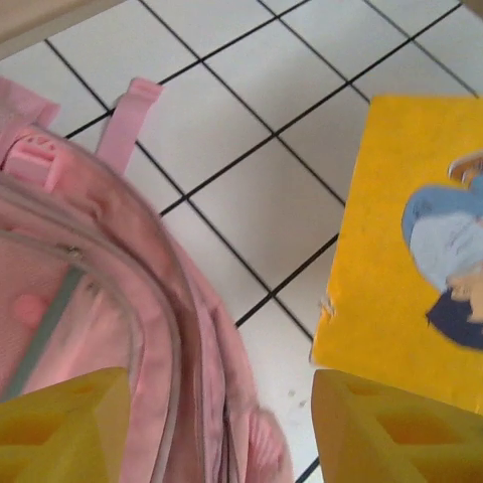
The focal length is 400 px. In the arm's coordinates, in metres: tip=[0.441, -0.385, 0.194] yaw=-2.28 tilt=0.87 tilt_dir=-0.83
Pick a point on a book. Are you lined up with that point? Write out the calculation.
Book: at (437, 231)
Spot straight below the gripper: (184, 400)
Offset right in the image ≈ 0.119 m
Offset up in the image ≈ 0.077 m
Image right, in the arm's axes = (cos(yaw), sin(yaw)) = (cos(-2.28), sin(-2.28)) = (-0.651, -0.759)
Image up, in the arm's axes = (-sin(yaw), cos(yaw)) = (0.759, -0.651)
Move = offset right * image right + offset up * image up = 0.119 * (-0.651, -0.759) + 0.077 * (0.759, -0.651) = (-0.019, -0.140) m
Target = tip + move = (0.441, -0.385) + (-0.019, -0.140) = (0.422, -0.525) m
Distance to move = sqrt((-0.019)^2 + (-0.140)^2) = 0.141 m
Lined up (within 0.02 m)? 0.141 >= 0.02, so no
